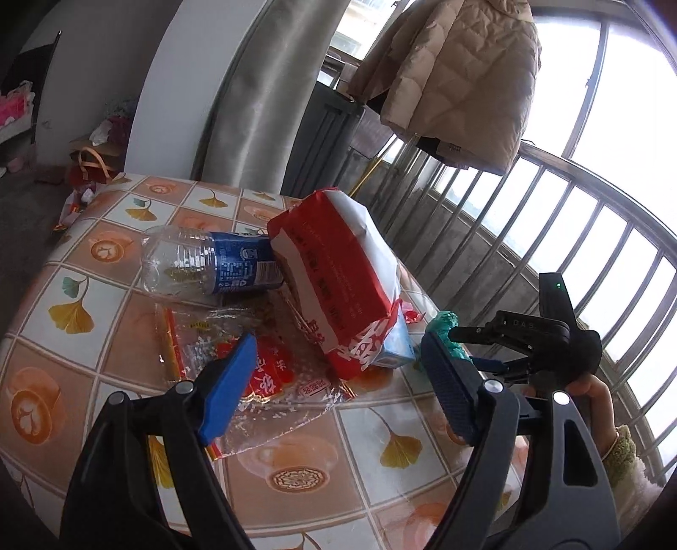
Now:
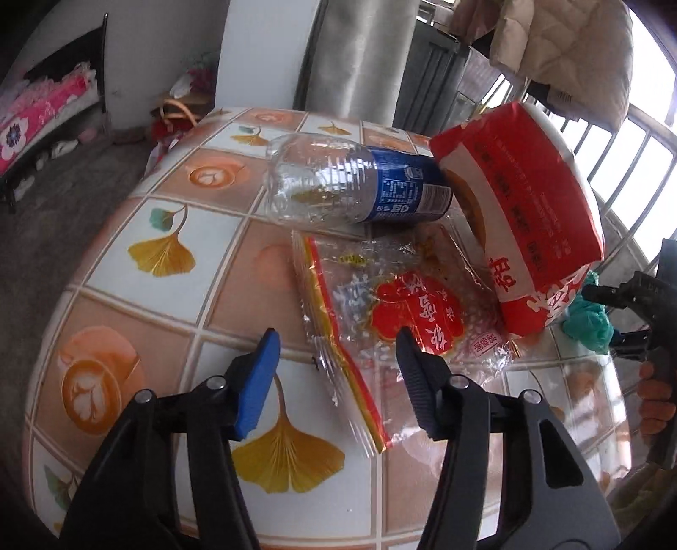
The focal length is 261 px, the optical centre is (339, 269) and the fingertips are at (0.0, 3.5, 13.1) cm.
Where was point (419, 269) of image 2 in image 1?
[257, 330]
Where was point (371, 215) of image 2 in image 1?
[216, 290]
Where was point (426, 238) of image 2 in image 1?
[266, 304]
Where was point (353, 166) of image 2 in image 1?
[200, 253]
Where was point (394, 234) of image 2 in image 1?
[244, 300]
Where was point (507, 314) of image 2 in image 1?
[329, 363]
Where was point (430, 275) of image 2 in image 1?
[266, 335]
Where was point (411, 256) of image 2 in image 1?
[251, 319]
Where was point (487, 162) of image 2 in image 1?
[301, 243]
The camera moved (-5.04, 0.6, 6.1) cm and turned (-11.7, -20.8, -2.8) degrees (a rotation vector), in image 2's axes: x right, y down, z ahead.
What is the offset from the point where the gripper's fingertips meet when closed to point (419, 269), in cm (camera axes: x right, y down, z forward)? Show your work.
Same point in image 1: (257, 330)
Lens distortion: too large to triangulate
Depth by eye ≈ 18.7 cm
Right of the camera ≈ 5.9 cm
Down from the camera ≈ 0.0 cm
From the fingertips = (right, down, depth) - fingertips = (5.9, 0.0, 18.7) - (0.0, 3.5, 13.1) = (5.9, -3.5, 5.6) cm
Would the fingertips close on that exact spot? no
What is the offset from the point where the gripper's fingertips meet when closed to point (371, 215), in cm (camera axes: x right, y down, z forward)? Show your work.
Same point in image 1: (216, 290)
Lens distortion: too large to triangulate
Depth by eye ≈ 18.5 cm
Right of the camera = (x - centre x) · depth / focal length = (371 - 339) · 18.5 / 261 = 2.3 cm
Down from the camera = (y - centre y) · depth / focal length = (215 - 269) · 18.5 / 261 = -3.8 cm
From the fingertips = (right, down, depth) - fingertips = (2.3, -3.8, 18.5) - (0.0, 3.5, 13.1) = (2.3, -7.3, 5.4) cm
Would the fingertips close on that exact spot? no
